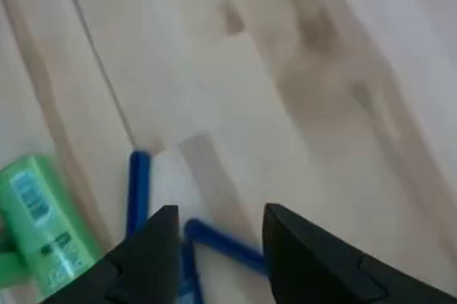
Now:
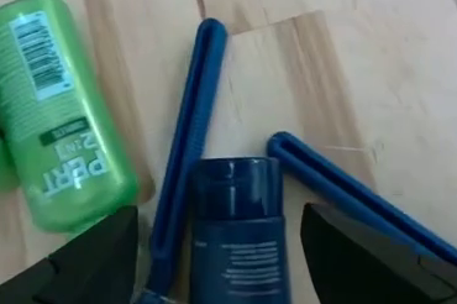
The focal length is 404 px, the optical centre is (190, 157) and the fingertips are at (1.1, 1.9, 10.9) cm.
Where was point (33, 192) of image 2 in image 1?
[42, 284]
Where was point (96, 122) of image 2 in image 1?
[74, 231]
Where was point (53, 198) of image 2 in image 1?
[55, 287]
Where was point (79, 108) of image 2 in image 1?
[63, 227]
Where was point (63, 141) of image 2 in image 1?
[56, 250]
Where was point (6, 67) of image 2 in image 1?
[12, 208]
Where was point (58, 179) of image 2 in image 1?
[57, 275]
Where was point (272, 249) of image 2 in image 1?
[191, 297]
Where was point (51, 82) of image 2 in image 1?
[42, 214]
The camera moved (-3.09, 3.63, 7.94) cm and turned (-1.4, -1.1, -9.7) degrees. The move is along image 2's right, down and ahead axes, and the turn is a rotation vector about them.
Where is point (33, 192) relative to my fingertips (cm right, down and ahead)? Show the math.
Same point in image 1: (42, 284)
Lens distortion: small
Without the rotation = (42, 284) rotated by (1.4, 1.1, 9.7) degrees = (34, 247)
Shift in y = 247 − 192 = 55 px
Pixels from centre = 247 − 157 = 90 px
Depth = (focal length × move down − pixels from centre × move ahead) ÷ shift = (404 × 3.63 − 90 × 7.94) ÷ 55 = (1466.52 − 714.6) ÷ 55 = 751.92 ÷ 55 = 13.7 cm
Right of the camera = (x − centre x) × depth ÷ focal length = (33 − 190) × 13.7 ÷ 404 = -5.3 cm
Down from the camera = (y − centre y) × depth ÷ focal length = (192 − 157) × 13.7 ÷ 404 = 1.2 cm
Offset = (right, down, depth) − fingertips = (-5.3, 1.2, 13.7) − (1.1, 1.9, 10.9) = (-6.4, -0.7, 2.8) cm
Between the fingers? no
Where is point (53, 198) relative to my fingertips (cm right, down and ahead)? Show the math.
Same point in image 1: (55, 287)
Lens distortion: small
Without the rotation = (55, 287) rotated by (1.4, 1.1, 9.7) degrees = (46, 252)
Shift in y = 252 − 198 = 54 px
Pixels from centre = 252 − 157 = 95 px
Depth = (focal length × move down − pixels from centre × move ahead) ÷ shift = (404 × 3.63 − 95 × 7.94) ÷ 54 = (1466.52 − 754.3) ÷ 54 = 712.22 ÷ 54 = 13.2 cm
Right of the camera = (x − centre x) × depth ÷ focal length = (53 − 190) × 13.2 ÷ 404 = -4.5 cm
Down from the camera = (y − centre y) × depth ÷ focal length = (198 − 157) × 13.2 ÷ 404 = 1.3 cm
Offset = (right, down, depth) − fingertips = (-4.5, 1.3, 13.2) − (1.1, 1.9, 10.9) = (-5.6, -0.6, 2.3) cm
Between the fingers? no
